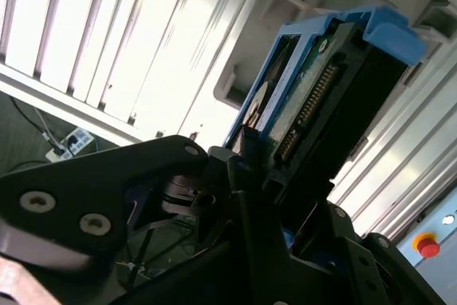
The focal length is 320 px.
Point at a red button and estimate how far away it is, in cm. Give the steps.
Position in the image: (427, 247)
Opposite edges: (420, 240), (436, 255)
Size in pixels = sqrt((436 - 420)^2 + (255 - 240)^2) = 22 px
True size: about 3.1 cm
Depth = focal length * true size / size in pixels = 320 * 3.1 / 22 = 45.1 cm
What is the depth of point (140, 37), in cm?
36.5
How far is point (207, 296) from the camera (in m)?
0.069
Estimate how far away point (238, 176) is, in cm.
10.9
